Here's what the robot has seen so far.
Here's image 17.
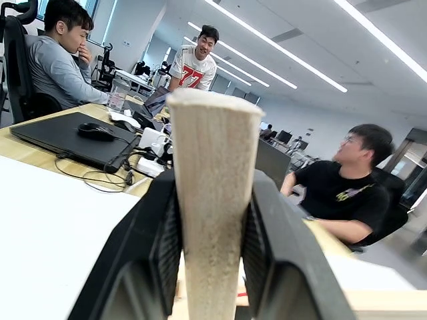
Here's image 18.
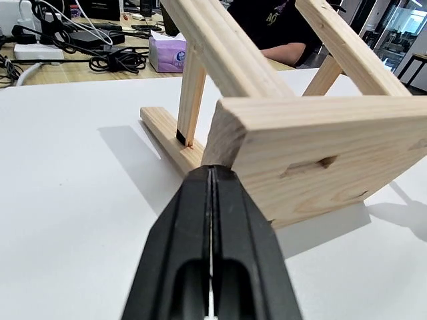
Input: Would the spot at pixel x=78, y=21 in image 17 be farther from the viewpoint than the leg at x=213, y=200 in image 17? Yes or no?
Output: yes
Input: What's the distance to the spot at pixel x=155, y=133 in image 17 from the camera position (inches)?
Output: 29.6
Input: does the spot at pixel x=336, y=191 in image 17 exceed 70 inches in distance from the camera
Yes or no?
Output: no
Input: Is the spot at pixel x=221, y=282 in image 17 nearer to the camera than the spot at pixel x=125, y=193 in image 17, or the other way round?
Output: spot at pixel x=221, y=282 in image 17
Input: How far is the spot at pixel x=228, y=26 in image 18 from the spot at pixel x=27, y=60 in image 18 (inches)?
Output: 20.4
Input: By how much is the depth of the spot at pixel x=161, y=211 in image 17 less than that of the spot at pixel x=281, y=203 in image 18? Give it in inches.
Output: 3.8
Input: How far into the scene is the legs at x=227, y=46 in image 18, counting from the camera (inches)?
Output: 5.1
